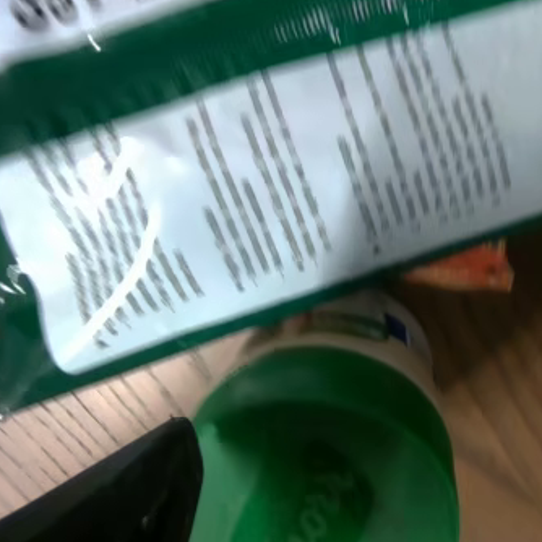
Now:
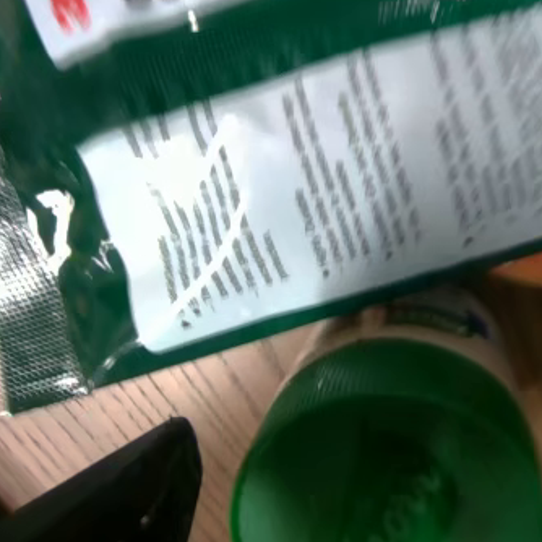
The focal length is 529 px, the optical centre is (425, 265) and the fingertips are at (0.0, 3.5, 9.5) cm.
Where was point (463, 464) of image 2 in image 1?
[375, 463]
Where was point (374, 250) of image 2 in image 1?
[285, 262]
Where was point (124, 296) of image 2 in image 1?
[35, 319]
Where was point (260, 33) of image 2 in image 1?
[160, 56]
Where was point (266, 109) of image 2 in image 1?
[170, 130]
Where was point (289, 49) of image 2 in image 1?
[190, 72]
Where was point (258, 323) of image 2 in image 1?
[175, 338]
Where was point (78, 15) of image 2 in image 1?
out of view
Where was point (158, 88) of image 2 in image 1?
[58, 112]
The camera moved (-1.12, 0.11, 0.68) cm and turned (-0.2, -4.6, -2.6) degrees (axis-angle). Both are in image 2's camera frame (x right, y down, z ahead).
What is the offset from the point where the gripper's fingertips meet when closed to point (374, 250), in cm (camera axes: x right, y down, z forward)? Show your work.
In image 1: (285, 262)
Lens distortion: small
Without the rotation = (285, 262) rotated by (0.2, 4.6, 2.6) degrees = (330, 255)
Shift in x = 330 - 374 = -44 px
Pixels from centre = 330 - 425 = -95 px
Depth = (focal length * move right - pixels from centre * move ahead) / shift = (529 * (-1.12) - (-95) * 0.68) / (-44) = (-592.48 - (-64.6)) / (-44) = -527.88 / (-44) = 12.0 cm
Right of the camera = (x - centre x) * depth / focal length = (374 - 425) * 12.0 / 529 = -1.2 cm
Down from the camera = (y - centre y) * depth / focal length = (250 - 265) * 12.0 / 529 = -0.3 cm
From the fingertips = (right, down, depth) - fingertips = (-1.2, -0.3, 12.0) - (0.0, 3.5, 9.5) = (-1.2, -3.8, 2.5) cm
Between the fingers? no
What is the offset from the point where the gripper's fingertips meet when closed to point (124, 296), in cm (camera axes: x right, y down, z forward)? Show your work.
In image 1: (35, 319)
Lens distortion: small
Without the rotation = (35, 319) rotated by (0.2, 4.6, 2.6) degrees = (95, 298)
Shift in x = 95 - 124 = -29 px
Pixels from centre = 95 - 425 = -330 px
Depth = (focal length * move right - pixels from centre * move ahead) / shift = (529 * (-1.12) - (-330) * 0.68) / (-29) = (-592.48 - (-224.4)) / (-29) = -368.08 / (-29) = 12.7 cm
Right of the camera = (x - centre x) * depth / focal length = (124 - 425) * 12.7 / 529 = -7.2 cm
Down from the camera = (y - centre y) * depth / focal length = (296 - 265) * 12.7 / 529 = 0.7 cm
From the fingertips = (right, down, depth) - fingertips = (-7.2, 0.7, 12.7) - (0.0, 3.5, 9.5) = (-7.2, -2.8, 3.2) cm
Between the fingers? no
